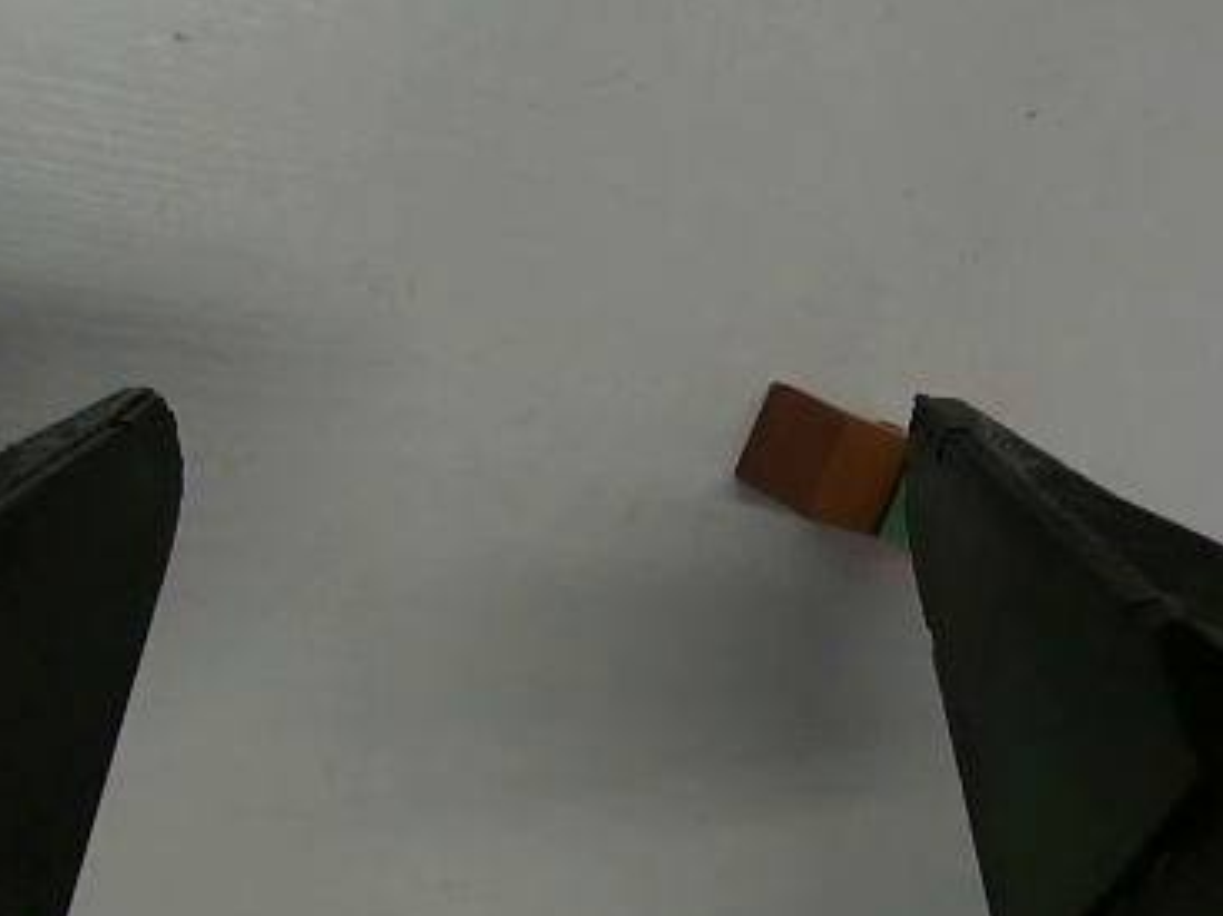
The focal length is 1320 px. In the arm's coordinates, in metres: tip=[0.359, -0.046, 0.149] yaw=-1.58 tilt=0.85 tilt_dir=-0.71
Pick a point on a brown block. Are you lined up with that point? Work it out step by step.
Brown block: pixel (820, 456)
Going straight down, the gripper lands at: (148, 211)
Gap right in the picture ≈ 0.163 m
Gap up in the picture ≈ -0.084 m
Picture right, in the arm's axes = (cos(yaw), sin(yaw)) = (cos(-1.58), sin(-1.58)) = (-0.009, -1.000)
Picture up, in the arm's axes = (-sin(yaw), cos(yaw)) = (1.000, -0.009)
Move = gap right × picture right + gap up × picture up = 0.163 × (-0.009, -1.000) + (-0.084) × (1.000, -0.009) = (-0.085, -0.162) m
Target = tip + move = (0.359, -0.046) + (-0.085, -0.162) = (0.274, -0.208) m
Length of the move = √((-0.085)² + (-0.162)²) = 0.183 m
Lined up (within 0.02 m)? 0.183 ≥ 0.02, so no
